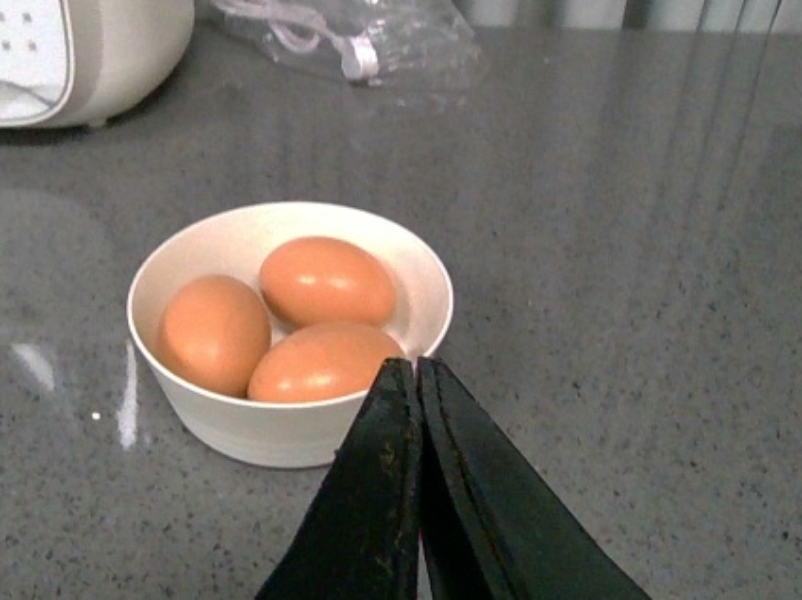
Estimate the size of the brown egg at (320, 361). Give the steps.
Actual size ~ 5.1 cm
Opposite edges: (256, 371), (401, 350)
Apparent size = sqrt((401 - 256)**2 + (371 - 350)**2) = 147 px
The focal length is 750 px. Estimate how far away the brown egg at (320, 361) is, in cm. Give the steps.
Distance from the camera = focal length * actual size / apparent size = 750 * 5.1 / 147 = 26.0 cm
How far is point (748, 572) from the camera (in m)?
0.231
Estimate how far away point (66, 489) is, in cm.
25.5
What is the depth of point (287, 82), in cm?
57.1
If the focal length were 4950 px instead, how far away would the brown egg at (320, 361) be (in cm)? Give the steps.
Distance from the camera = focal length * actual size / apparent size = 4950 * 5.1 / 147 = 171.7 cm
